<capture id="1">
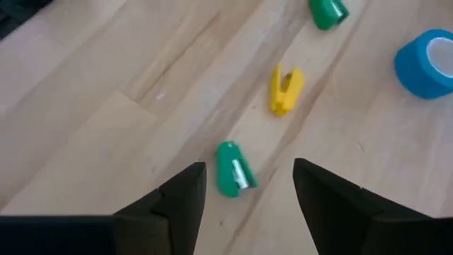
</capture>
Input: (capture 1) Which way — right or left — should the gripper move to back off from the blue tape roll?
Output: left
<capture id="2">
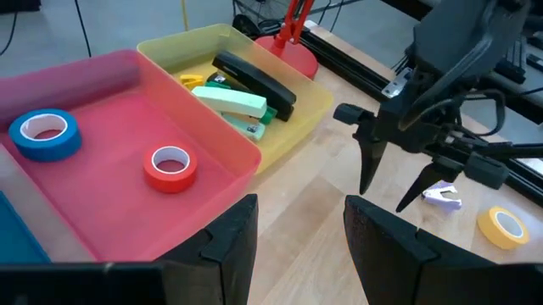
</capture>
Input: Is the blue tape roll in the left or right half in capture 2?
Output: left
